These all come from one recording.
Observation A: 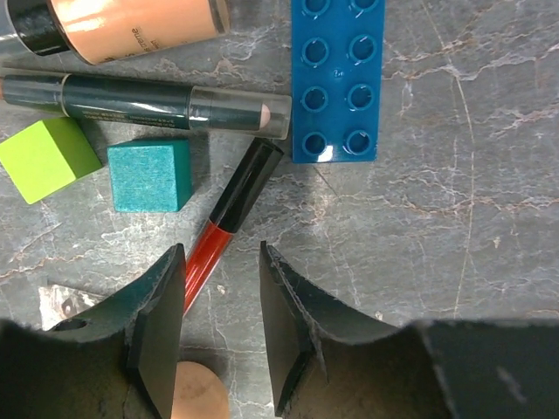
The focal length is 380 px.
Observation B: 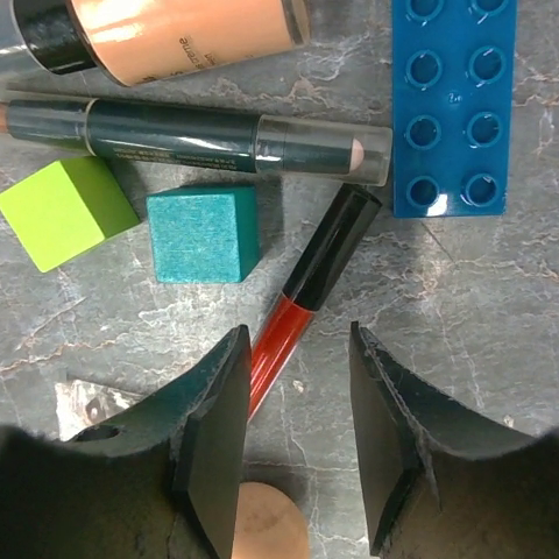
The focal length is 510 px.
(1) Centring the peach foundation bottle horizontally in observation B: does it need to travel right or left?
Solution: right
